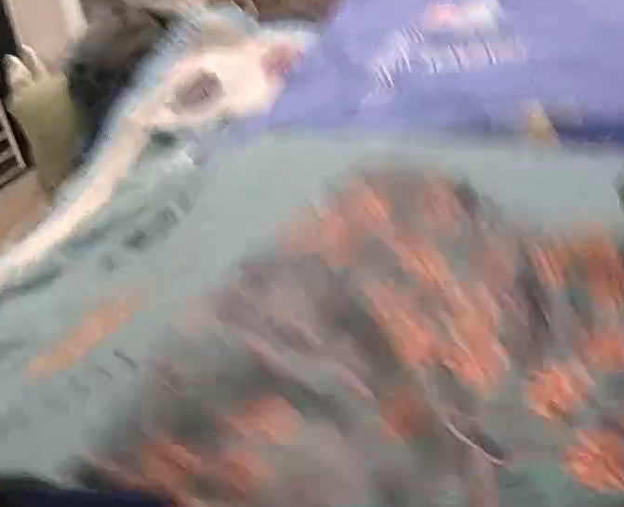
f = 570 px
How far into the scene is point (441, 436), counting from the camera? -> Depth: 0.165 m.
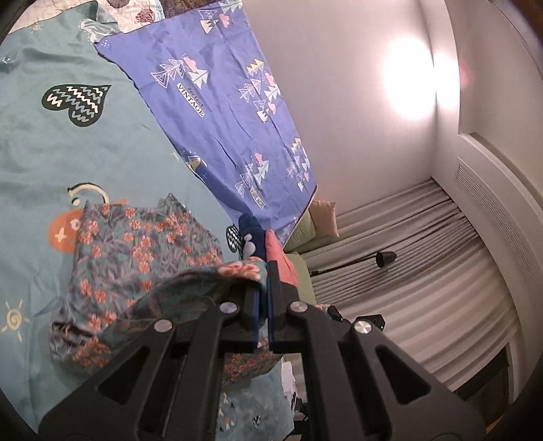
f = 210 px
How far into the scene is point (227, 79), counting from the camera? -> Depth: 0.830 m.
